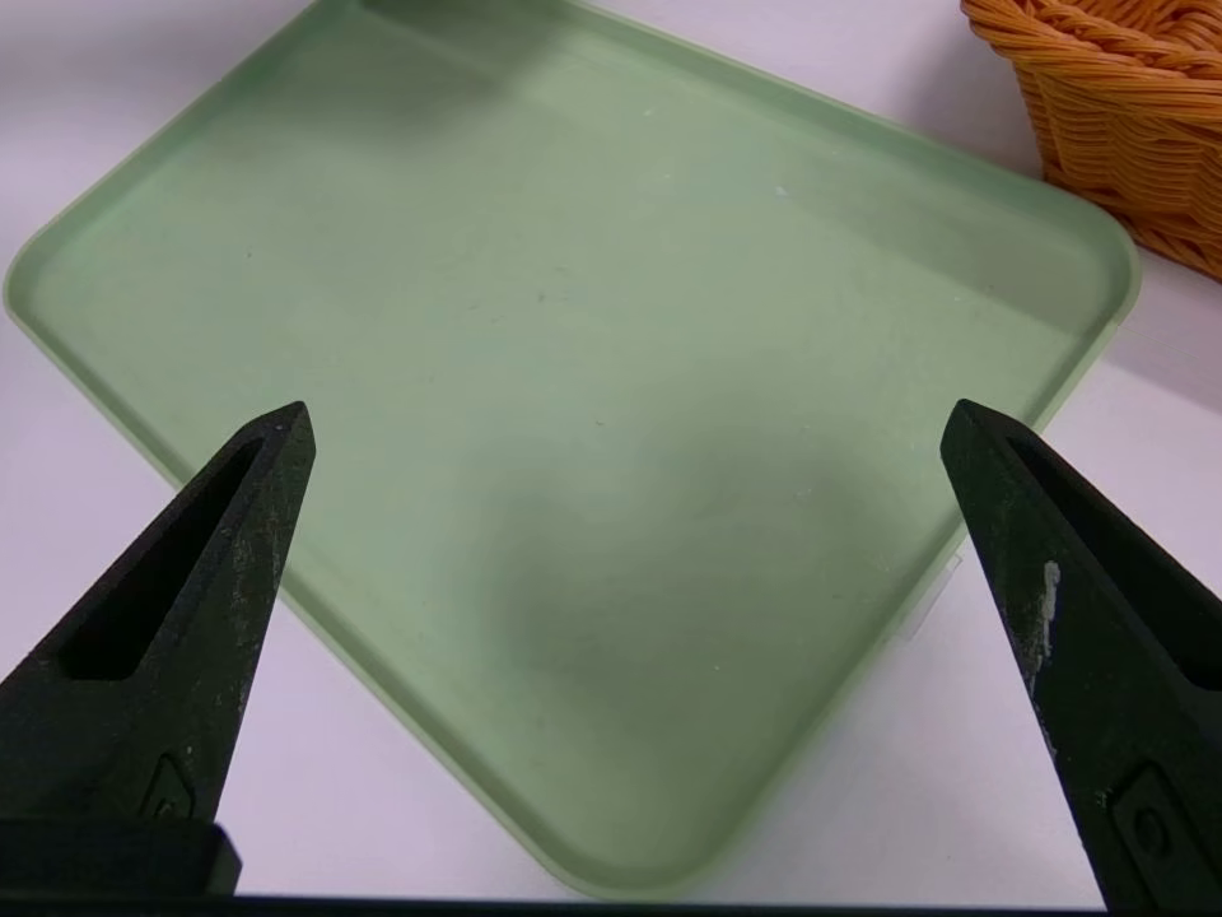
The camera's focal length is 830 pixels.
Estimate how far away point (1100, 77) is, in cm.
20.5
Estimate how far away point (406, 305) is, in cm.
32.2
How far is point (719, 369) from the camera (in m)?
0.28
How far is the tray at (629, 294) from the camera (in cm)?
30.7
